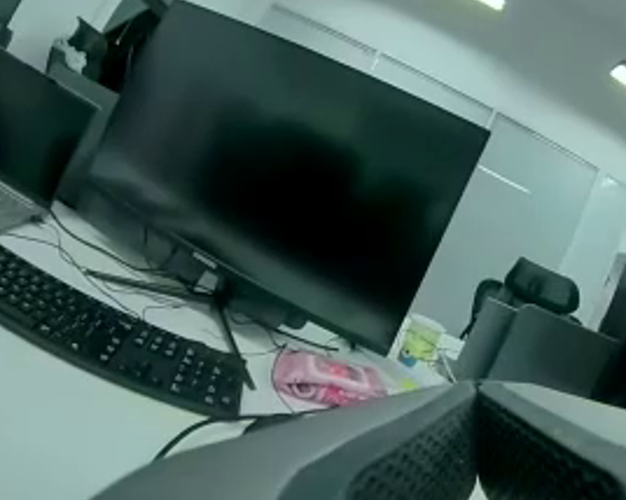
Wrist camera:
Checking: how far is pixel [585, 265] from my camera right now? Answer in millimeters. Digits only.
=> 2487
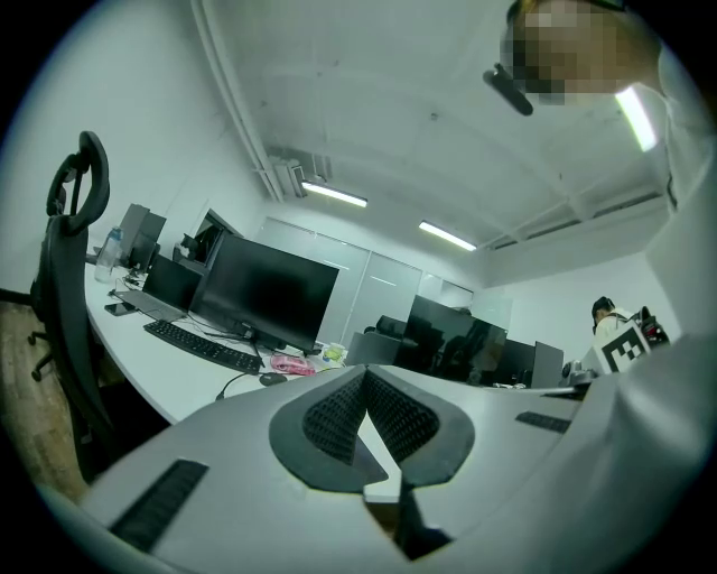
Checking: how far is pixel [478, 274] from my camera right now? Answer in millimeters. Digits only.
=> 3592
